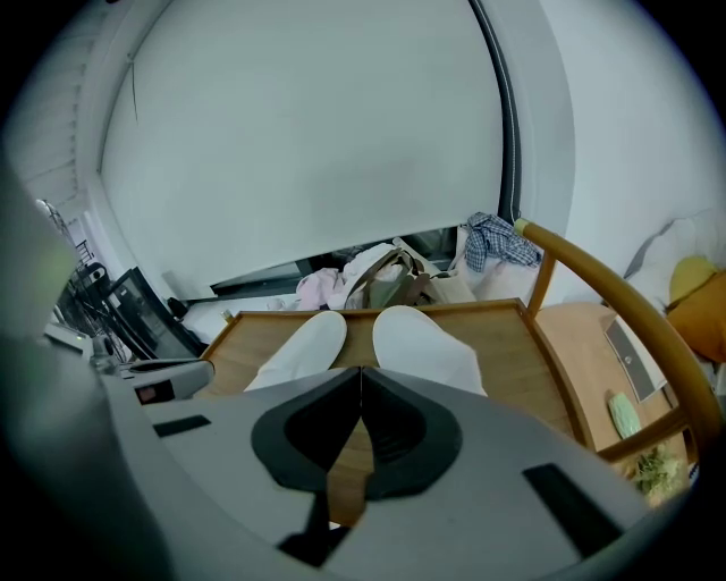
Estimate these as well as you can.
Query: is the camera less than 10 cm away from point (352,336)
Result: Nope
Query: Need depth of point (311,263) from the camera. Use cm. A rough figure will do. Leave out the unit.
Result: 78
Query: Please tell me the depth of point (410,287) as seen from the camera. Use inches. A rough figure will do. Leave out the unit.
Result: 17
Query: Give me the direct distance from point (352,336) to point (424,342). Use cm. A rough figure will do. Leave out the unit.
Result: 13
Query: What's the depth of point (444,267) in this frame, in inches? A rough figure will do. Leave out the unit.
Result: 30
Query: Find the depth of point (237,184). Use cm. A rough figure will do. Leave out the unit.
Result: 53
